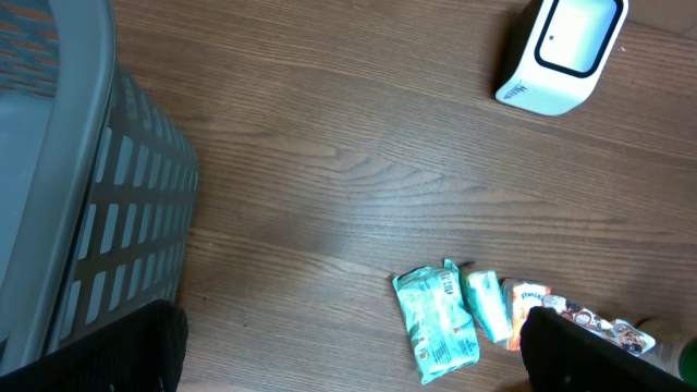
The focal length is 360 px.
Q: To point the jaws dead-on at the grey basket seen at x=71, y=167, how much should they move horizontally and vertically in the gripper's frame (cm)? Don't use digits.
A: left: ten centimetres, up: three centimetres
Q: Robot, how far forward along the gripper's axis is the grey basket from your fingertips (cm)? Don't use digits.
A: four centimetres
